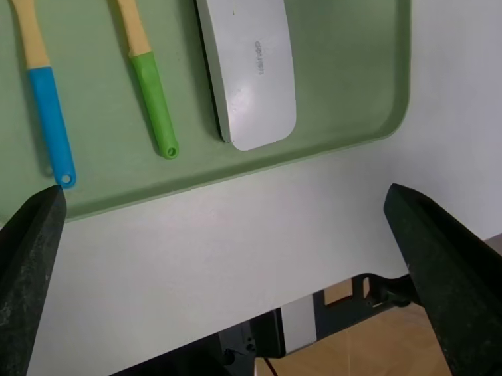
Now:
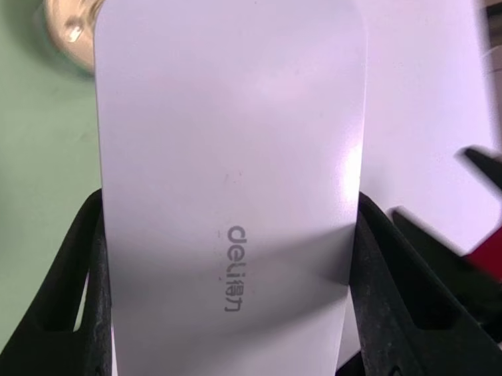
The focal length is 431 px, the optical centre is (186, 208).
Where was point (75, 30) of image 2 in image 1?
out of view
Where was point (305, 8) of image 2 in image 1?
out of view
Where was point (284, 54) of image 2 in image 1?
out of view
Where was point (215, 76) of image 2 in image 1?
out of view
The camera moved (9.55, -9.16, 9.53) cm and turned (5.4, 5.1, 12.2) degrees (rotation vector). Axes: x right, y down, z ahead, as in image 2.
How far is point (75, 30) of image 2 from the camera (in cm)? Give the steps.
In image 1: out of view, so can't triangulate
Depth by eye ≈ 23.0 cm
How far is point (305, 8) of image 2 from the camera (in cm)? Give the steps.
In image 1: out of view, so can't triangulate
Depth by eye ≈ 8.8 cm
